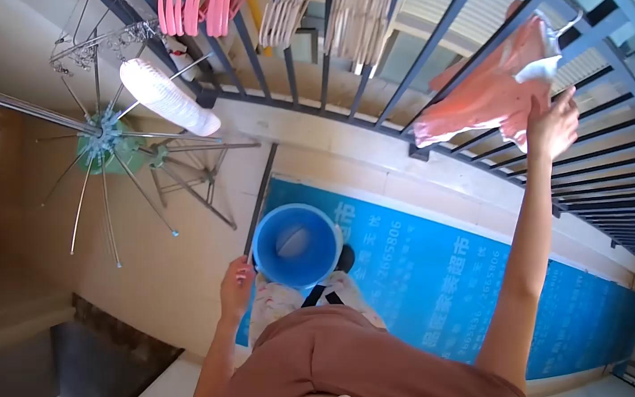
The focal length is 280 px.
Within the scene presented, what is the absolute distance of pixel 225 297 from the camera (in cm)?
48.3

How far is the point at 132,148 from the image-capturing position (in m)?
0.656

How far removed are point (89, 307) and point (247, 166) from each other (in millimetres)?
1370

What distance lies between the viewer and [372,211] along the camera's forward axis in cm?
134.6

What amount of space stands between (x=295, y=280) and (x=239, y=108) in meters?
0.837

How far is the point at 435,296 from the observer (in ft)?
4.341

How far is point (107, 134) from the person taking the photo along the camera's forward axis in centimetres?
52.1

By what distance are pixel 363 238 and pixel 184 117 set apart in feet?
3.185

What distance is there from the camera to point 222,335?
17.28 inches

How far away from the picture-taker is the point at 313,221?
1.302 meters

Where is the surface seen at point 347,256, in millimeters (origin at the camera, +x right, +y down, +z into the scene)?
(148, 281, 1319)

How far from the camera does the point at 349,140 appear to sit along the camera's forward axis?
121.5 centimetres

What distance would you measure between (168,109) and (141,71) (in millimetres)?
167

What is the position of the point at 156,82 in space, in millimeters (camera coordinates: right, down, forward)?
(-361, -273, 514)

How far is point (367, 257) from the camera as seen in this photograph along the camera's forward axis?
1.323 meters

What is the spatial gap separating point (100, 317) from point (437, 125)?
6.481 ft

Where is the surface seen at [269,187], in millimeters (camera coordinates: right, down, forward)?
(-232, -56, 1332)

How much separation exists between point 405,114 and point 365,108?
30.8 centimetres
